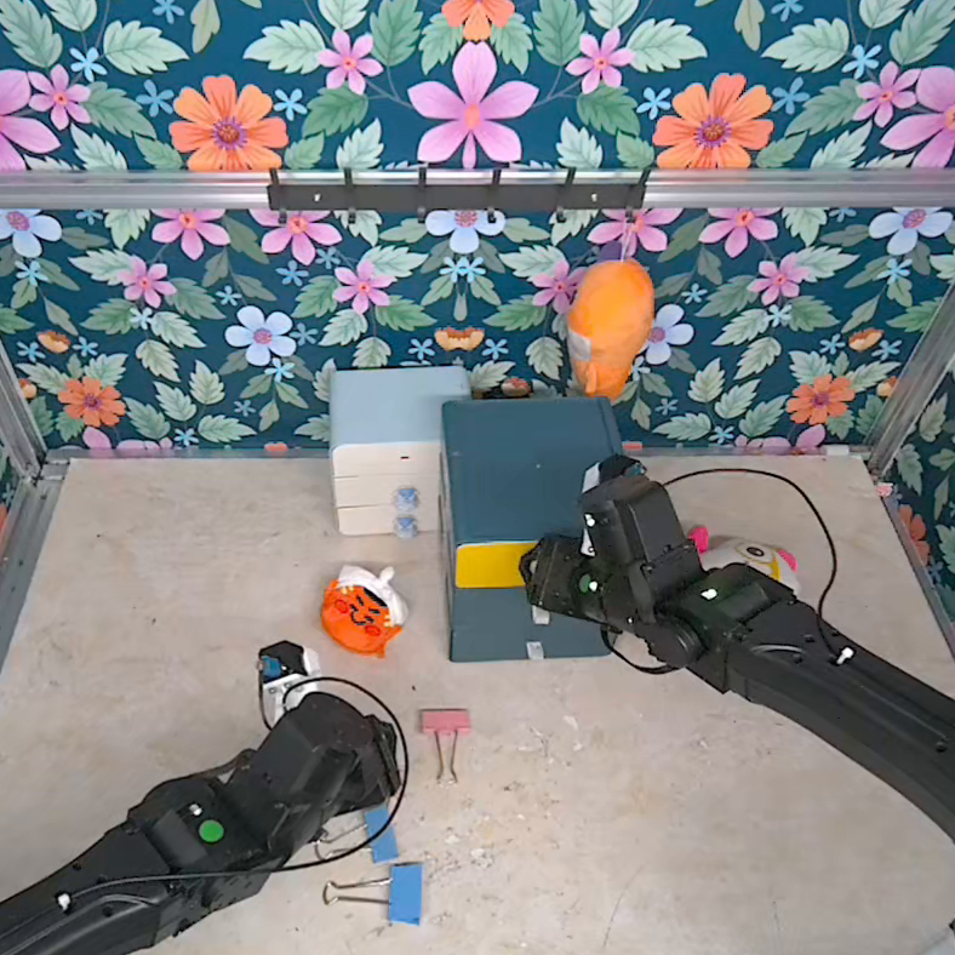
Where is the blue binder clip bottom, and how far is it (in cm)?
(406, 899), 85.0 cm
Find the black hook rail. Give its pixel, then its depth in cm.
(346, 198), 93.9 cm
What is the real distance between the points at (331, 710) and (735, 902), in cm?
49.2
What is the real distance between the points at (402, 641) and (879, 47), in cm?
77.3
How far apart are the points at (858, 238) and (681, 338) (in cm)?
22.3
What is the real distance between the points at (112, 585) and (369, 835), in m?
0.458
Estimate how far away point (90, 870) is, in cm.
52.0
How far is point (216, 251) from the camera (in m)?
1.029
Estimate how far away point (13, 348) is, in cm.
113.6
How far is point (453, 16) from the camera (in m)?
0.832
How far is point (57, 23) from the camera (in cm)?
83.7
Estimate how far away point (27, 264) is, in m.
1.042
